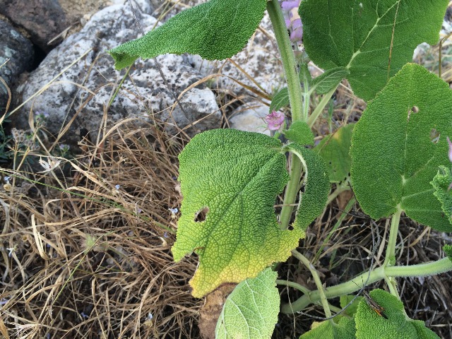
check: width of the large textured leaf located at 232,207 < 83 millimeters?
no
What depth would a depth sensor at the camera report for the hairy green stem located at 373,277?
620 millimeters
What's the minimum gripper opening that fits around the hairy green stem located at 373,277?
11 millimeters
